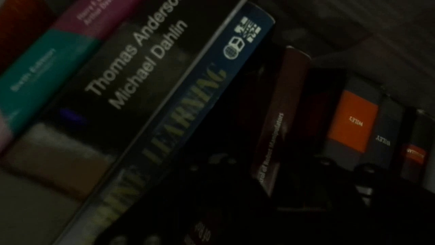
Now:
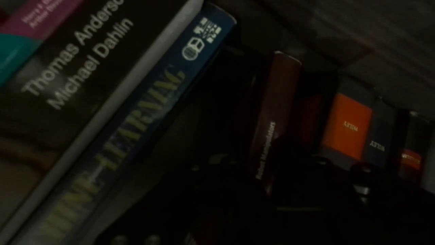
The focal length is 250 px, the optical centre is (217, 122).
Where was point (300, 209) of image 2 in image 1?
on the gripper
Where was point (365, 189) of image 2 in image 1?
on the gripper
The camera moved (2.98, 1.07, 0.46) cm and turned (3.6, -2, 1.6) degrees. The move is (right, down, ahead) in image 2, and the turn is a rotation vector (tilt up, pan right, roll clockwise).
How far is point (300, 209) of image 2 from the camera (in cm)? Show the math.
Same point in image 1: it moves with the camera, so can't triangulate
Estimated depth ≈ 9.6 cm
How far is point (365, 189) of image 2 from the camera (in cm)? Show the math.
Same point in image 1: it moves with the camera, so can't triangulate
Estimated depth ≈ 11.5 cm
